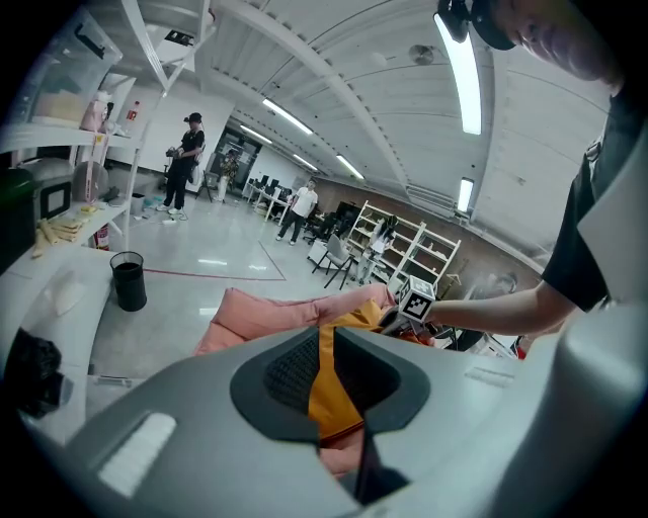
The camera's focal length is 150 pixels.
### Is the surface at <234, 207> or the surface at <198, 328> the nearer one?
surface at <198, 328>

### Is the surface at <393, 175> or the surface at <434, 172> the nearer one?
surface at <434, 172>

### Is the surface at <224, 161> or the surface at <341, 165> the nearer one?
surface at <224, 161>

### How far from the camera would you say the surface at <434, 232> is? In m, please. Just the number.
3.57

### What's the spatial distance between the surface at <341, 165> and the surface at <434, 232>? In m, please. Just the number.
3.48

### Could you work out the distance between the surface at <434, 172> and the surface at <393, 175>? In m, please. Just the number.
1.30

